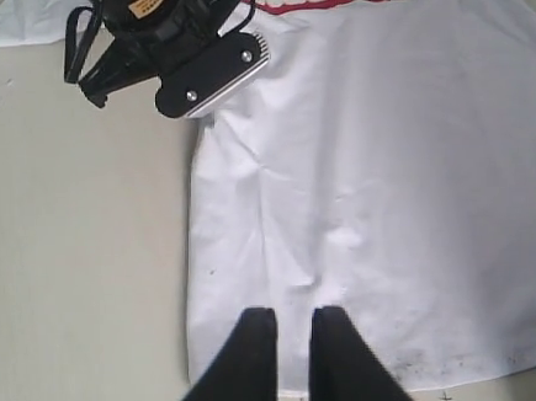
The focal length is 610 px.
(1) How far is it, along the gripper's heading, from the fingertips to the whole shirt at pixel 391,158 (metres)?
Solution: 0.389
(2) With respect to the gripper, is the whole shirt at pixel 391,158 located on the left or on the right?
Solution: right
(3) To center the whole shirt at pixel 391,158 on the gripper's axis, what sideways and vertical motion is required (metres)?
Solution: right by 0.090 / down by 0.087
